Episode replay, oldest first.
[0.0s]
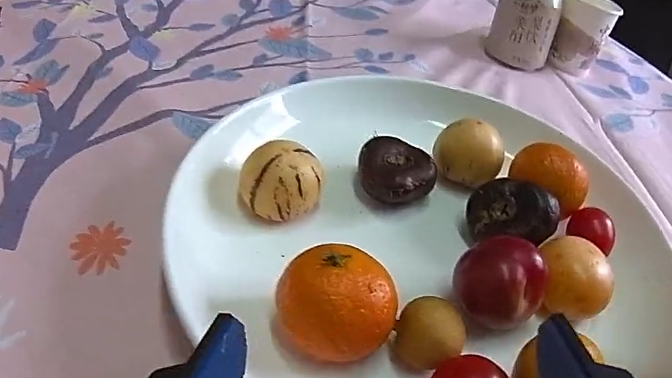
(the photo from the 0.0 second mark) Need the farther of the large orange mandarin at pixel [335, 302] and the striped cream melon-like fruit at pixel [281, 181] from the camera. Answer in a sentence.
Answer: The striped cream melon-like fruit is the farther one.
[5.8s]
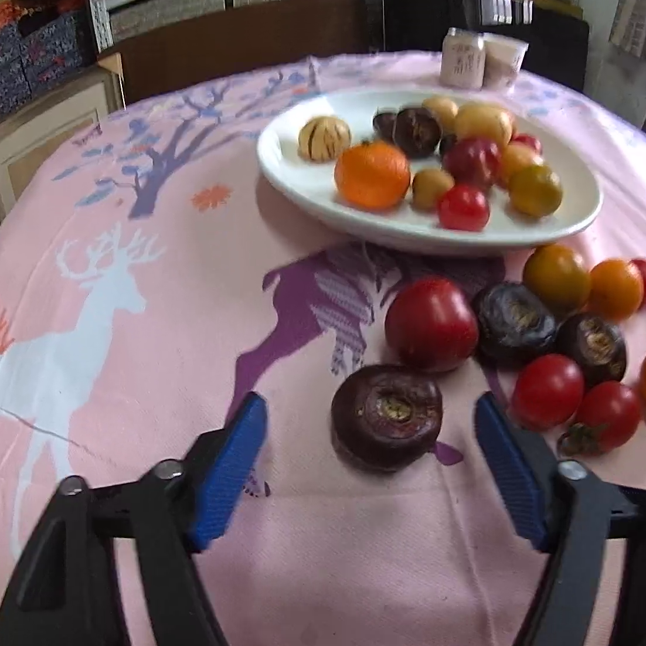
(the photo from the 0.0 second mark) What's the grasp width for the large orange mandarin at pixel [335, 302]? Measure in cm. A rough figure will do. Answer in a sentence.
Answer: It measures about 5 cm.
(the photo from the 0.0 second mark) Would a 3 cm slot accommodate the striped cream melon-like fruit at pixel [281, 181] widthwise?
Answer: no
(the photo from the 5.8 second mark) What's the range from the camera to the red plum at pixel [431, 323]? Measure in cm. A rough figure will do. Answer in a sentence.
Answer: Its depth is about 13 cm.
